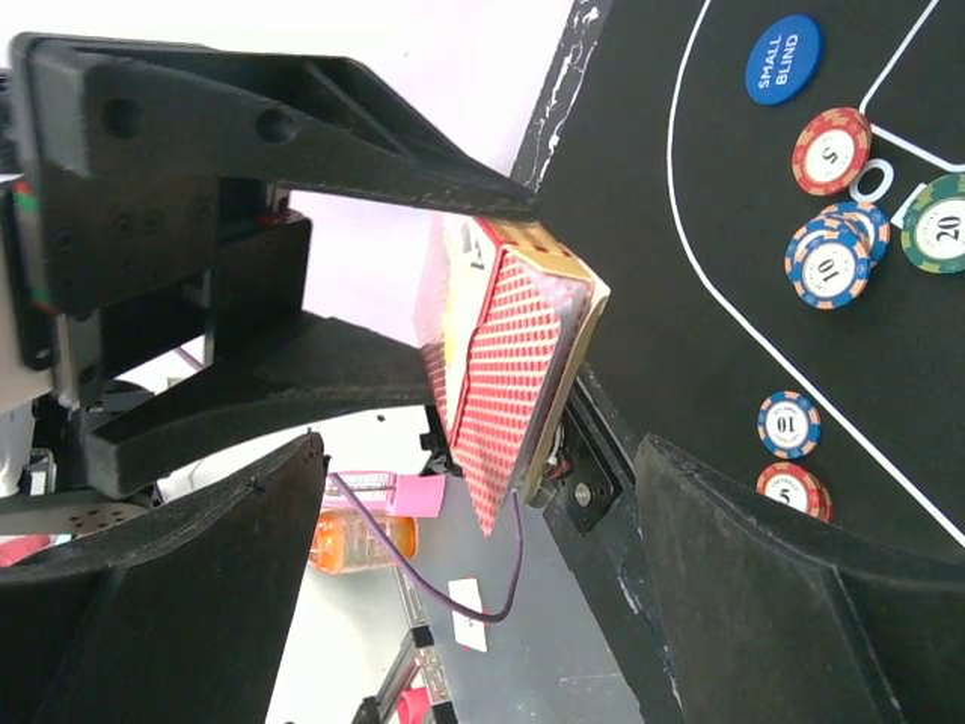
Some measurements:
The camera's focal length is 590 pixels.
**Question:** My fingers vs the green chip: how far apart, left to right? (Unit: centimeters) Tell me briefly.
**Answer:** 21.1 centimeters right, more or less.

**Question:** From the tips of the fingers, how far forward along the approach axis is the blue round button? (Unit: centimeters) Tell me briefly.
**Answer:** 28.5 centimeters ahead.

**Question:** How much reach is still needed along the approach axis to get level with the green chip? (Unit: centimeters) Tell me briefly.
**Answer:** Around 14.2 centimeters to go.

